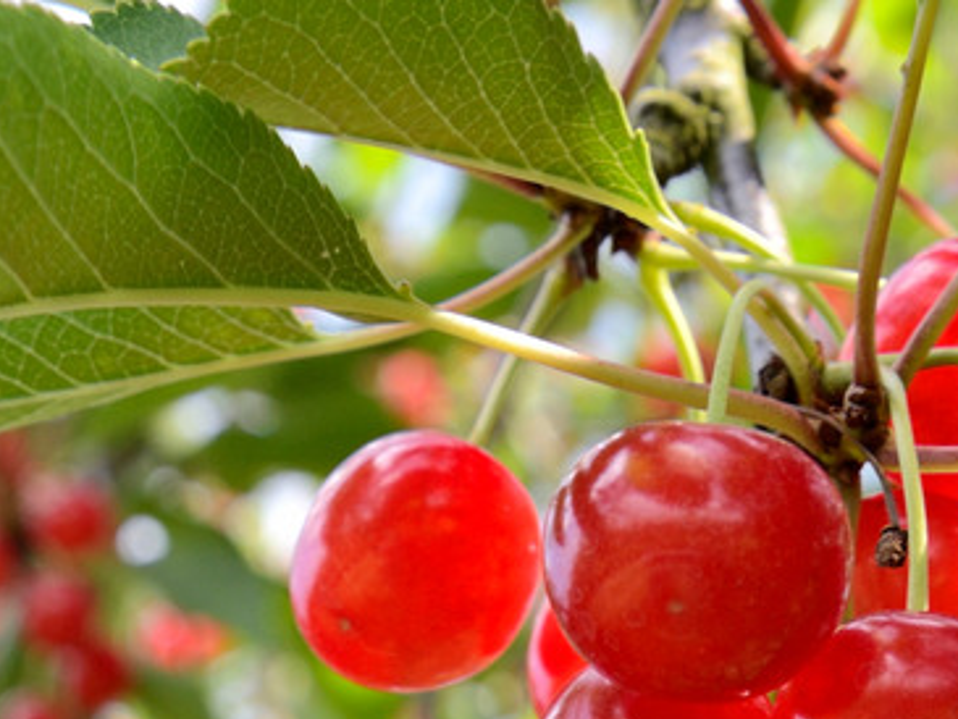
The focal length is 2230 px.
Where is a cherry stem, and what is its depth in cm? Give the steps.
Location: (909, 489)
Edge pixels: (891, 368), (922, 610)
Size in pixels = √((922 − 891)² + (610 − 368)²) = 244 px
Physical size ≈ 1.7 cm
Depth = focal length × physical size ÷ size in pixels = 2230 × 1.7 ÷ 244 = 15.5 cm
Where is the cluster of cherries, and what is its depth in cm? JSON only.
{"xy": [762, 694], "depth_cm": 15.1}
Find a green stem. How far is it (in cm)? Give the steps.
Location: (625, 376)
Edge pixels: (421, 318), (814, 434)
Size in pixels = √((814 − 421)² + (434 − 318)²) = 410 px
Physical size ≈ 3.0 cm
Depth = focal length × physical size ÷ size in pixels = 2230 × 3.0 ÷ 410 = 16.3 cm
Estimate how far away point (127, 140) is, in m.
0.15
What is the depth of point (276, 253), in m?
0.16
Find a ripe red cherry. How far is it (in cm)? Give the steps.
Location: (696, 560)
Edge pixels: (544, 549), (846, 568)
Size in pixels = √((846 − 544)² + (568 − 549)²) = 303 px
Physical size ≈ 2.0 cm
Depth = focal length × physical size ÷ size in pixels = 2230 × 2.0 ÷ 303 = 14.7 cm
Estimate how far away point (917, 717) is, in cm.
14.5
